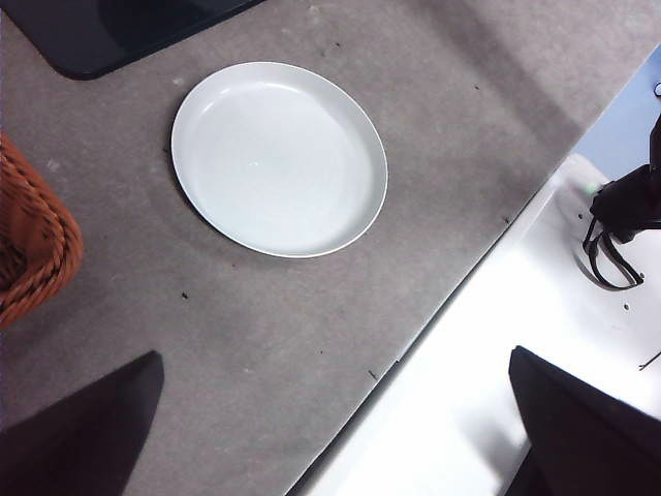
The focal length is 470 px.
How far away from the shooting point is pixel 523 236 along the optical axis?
1.587 feet

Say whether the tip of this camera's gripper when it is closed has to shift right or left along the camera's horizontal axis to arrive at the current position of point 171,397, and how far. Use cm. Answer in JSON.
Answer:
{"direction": "left", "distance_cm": 11.6}

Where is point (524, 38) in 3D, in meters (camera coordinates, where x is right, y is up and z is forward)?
(0.235, 0.266, 0.597)

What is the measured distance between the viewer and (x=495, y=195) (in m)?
0.489

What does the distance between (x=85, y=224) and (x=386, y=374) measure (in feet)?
0.846

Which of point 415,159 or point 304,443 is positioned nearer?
point 304,443

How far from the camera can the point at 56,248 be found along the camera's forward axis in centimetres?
27.2

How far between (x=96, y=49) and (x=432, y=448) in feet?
1.389

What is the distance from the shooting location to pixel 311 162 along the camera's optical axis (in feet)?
1.388

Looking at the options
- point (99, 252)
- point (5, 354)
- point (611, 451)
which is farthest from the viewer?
point (99, 252)

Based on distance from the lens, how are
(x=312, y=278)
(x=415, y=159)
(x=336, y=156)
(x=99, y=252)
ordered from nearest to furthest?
1. (x=99, y=252)
2. (x=312, y=278)
3. (x=336, y=156)
4. (x=415, y=159)

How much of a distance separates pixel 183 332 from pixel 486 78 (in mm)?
438

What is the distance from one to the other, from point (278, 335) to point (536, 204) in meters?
0.317

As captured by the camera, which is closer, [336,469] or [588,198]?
[336,469]

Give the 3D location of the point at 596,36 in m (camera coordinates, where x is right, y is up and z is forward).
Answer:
(0.358, 0.295, 0.653)

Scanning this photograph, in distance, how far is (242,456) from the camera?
0.328 meters

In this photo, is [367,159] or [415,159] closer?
[367,159]

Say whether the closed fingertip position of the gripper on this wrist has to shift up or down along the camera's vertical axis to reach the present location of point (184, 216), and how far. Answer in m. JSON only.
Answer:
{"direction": "up", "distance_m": 0.055}

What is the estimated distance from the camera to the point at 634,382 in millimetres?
466

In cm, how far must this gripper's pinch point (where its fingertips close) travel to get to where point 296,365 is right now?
24.8

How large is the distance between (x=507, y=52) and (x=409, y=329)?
15.10 inches

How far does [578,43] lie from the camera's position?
2.080ft

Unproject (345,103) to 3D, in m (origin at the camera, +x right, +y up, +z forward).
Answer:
(0.007, 0.137, 0.444)

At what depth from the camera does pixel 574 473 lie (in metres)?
0.094

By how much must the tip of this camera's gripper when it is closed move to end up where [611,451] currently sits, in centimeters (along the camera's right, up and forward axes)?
(4.7, -0.6, -4.1)

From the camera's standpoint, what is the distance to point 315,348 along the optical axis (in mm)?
371

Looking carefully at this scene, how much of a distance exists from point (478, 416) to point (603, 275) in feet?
0.738
